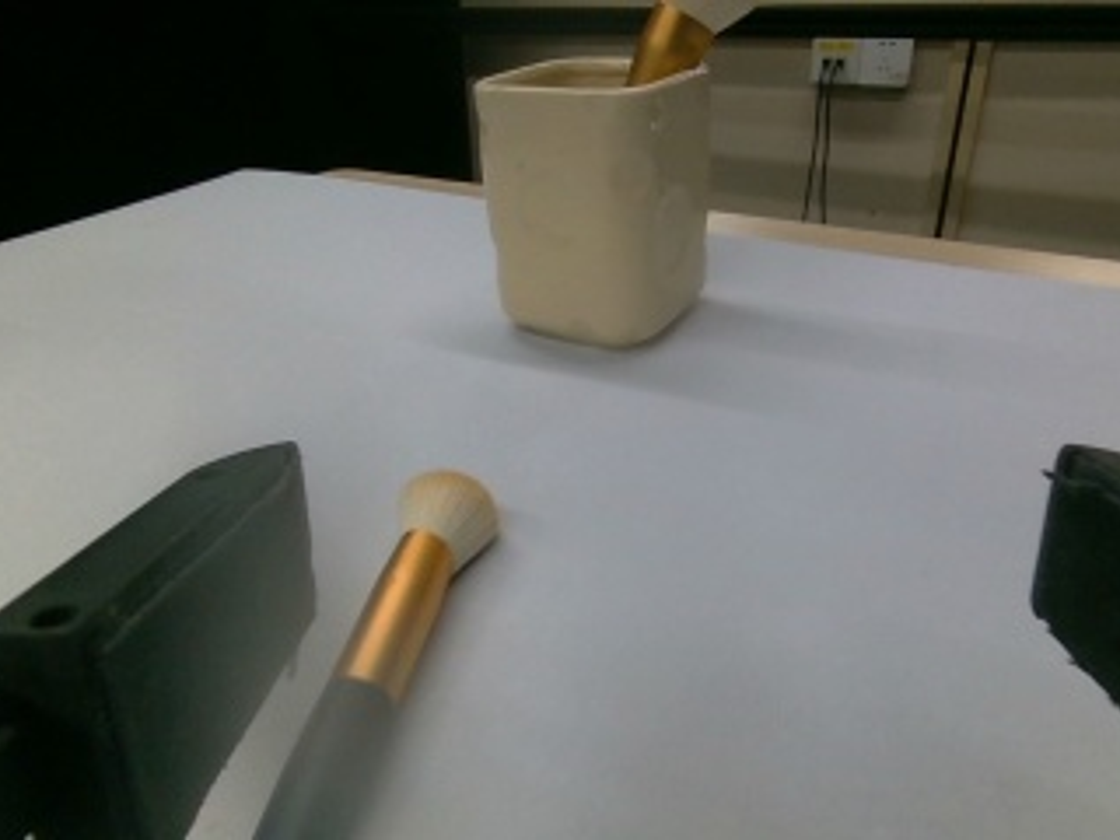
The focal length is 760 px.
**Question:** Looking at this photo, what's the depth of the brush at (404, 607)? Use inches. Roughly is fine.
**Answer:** 7 in

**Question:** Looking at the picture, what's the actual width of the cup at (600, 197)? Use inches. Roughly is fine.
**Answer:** 4 in

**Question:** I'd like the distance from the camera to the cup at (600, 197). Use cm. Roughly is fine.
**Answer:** 30 cm

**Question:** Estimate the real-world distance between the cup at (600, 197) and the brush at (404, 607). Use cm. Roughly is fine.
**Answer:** 18 cm

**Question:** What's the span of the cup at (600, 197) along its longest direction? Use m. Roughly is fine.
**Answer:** 0.13 m

